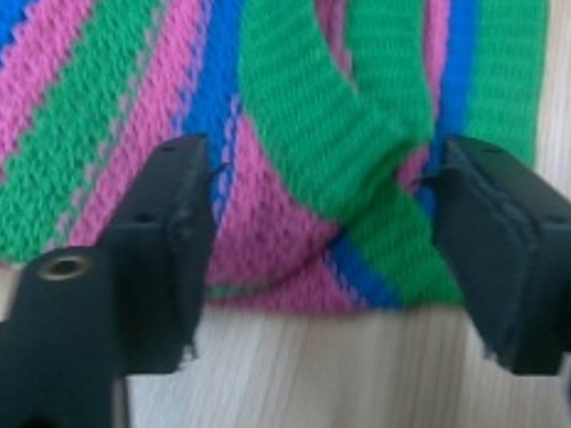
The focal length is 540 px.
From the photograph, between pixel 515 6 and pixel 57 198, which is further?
pixel 515 6

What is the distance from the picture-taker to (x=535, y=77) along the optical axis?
12.8 centimetres

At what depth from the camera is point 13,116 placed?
0.113 metres

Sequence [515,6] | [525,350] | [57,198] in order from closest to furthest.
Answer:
[525,350] → [57,198] → [515,6]

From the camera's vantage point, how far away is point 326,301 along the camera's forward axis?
4.76 inches

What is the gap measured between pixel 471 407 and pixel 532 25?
3.66 inches

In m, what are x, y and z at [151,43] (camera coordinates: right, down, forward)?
(-0.032, -0.041, 0.126)

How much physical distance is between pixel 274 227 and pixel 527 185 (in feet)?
0.155

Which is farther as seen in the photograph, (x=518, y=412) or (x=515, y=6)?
(x=515, y=6)

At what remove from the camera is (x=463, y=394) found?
0.113m

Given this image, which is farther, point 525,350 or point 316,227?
point 316,227

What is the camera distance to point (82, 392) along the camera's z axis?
0.176 feet

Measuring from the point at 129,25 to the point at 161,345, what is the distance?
8.3 cm

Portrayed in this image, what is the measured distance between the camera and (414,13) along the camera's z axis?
134mm

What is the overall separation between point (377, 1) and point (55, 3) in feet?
0.263

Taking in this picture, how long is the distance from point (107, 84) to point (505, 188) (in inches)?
3.41

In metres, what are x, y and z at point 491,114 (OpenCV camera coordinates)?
(0.048, -0.023, 0.123)

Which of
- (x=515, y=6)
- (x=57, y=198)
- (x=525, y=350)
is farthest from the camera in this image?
(x=515, y=6)

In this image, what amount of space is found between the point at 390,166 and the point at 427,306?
0.036m

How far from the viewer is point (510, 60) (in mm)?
129

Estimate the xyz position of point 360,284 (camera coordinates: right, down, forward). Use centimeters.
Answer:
(1.7, 1.5, 12.0)

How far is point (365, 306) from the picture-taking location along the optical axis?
0.119 metres

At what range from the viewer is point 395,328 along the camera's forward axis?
11.9 cm
